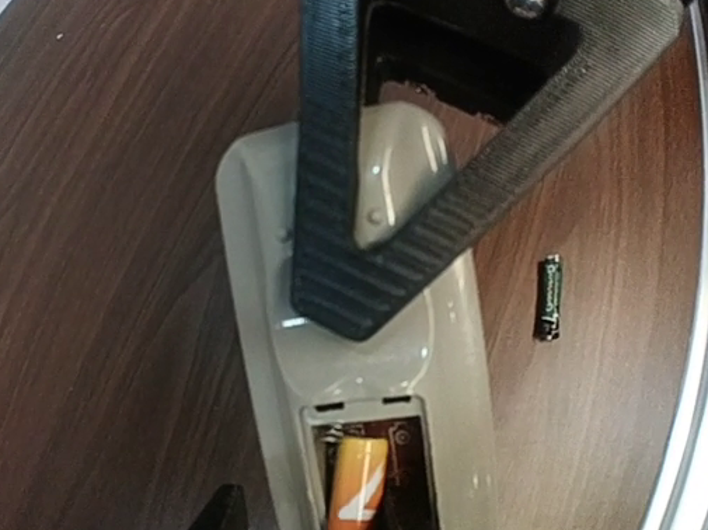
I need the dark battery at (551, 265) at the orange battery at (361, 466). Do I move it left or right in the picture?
left
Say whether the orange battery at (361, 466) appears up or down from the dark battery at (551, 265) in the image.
down
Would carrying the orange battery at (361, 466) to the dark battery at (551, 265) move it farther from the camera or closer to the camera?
farther
